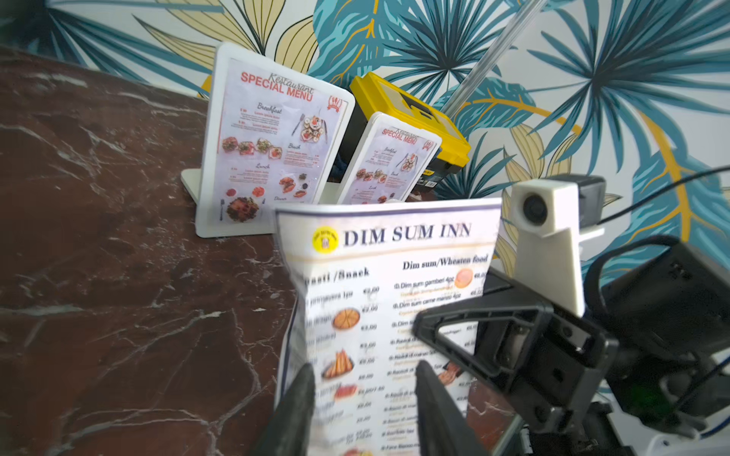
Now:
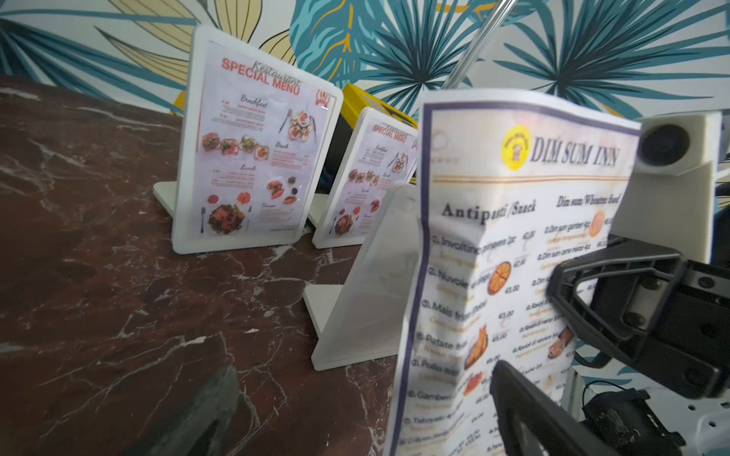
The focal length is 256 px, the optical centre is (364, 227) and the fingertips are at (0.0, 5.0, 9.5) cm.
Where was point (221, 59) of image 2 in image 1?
[240, 73]
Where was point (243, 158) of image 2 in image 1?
[259, 158]
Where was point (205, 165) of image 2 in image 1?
[224, 164]
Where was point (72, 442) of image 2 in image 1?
[119, 384]
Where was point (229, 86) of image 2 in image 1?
[246, 96]
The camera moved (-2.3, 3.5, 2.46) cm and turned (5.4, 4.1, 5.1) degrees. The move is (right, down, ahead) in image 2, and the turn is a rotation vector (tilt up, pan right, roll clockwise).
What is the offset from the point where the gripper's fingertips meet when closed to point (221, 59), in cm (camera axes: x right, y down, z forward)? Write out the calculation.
Match in image 1: (240, 73)
Lens distortion: small
With the camera's turn undone = (240, 73) rotated by (-5.4, -4.1, -5.1) degrees = (211, 111)
Parallax in y = 111 - 59 = 52 px
Pixels from centre = 111 - 227 = -116 px
Depth = (focal length * move down - pixels from centre * move ahead) / parallax = (256 * 3.5 - (-116) * 2.46) / 52 = (896 - (-285.36)) / 52 = 1181.36 / 52 = 22.7 cm
Right of the camera ~ -12.7 cm
Down from the camera ~ -14.0 cm
Offset = (right, down, depth) - fingertips = (-12.7, -14.0, 22.7) - (0.0, 5.0, 9.5) = (-12.7, -19.0, 13.2) cm
Between the fingers? no
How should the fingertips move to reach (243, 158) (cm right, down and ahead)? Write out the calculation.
Match in image 1: (259, 158)
Lens distortion: small
With the camera's turn undone = (259, 158) rotated by (-5.4, -4.1, -5.1) degrees = (234, 192)
Parallax in y = 192 - 158 = 34 px
Pixels from centre = 192 - 227 = -35 px
Depth = (focal length * move down - pixels from centre * move ahead) / parallax = (256 * 3.5 - (-35) * 2.46) / 34 = (896 - (-86.1)) / 34 = 982.1 / 34 = 28.9 cm
Right of the camera ~ -13.6 cm
Down from the camera ~ -7.3 cm
Offset = (right, down, depth) - fingertips = (-13.6, -7.3, 28.9) - (0.0, 5.0, 9.5) = (-13.6, -12.3, 19.4) cm
Between the fingers? no
